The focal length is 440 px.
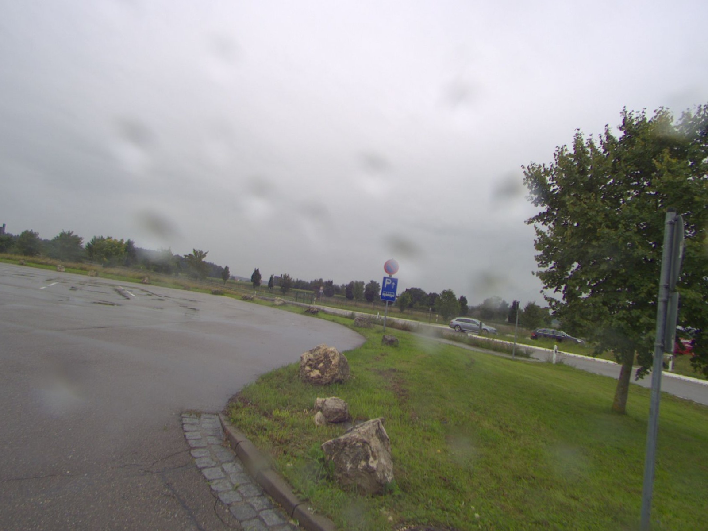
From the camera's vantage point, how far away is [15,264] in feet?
152

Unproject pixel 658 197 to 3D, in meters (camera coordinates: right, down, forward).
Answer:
(5.58, -1.20, 8.39)

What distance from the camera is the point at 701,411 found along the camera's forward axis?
13.9 meters

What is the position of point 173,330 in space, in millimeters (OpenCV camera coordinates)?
(-4162, 1452, 9797)

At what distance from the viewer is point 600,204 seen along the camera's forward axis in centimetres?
784

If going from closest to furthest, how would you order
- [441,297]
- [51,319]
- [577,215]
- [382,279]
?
1. [577,215]
2. [51,319]
3. [382,279]
4. [441,297]

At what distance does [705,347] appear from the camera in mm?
7101

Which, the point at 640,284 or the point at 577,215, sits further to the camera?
the point at 577,215

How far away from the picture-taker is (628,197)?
790 cm

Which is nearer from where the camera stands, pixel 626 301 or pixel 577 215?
pixel 626 301

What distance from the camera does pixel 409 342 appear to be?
44.6 ft

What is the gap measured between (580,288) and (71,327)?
1012cm

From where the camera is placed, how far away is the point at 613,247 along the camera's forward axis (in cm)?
746

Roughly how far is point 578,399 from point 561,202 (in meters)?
4.25

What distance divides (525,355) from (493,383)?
2053cm

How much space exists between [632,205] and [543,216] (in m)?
1.50

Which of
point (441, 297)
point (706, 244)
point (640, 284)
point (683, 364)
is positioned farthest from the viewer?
point (441, 297)

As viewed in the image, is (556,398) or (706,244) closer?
(706,244)

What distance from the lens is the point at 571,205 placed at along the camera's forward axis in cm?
783

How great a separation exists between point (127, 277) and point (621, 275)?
155ft

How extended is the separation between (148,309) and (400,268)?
9.27 metres

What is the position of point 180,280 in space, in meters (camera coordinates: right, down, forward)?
(-18.44, 1.53, 45.24)

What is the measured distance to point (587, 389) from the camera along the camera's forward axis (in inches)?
524
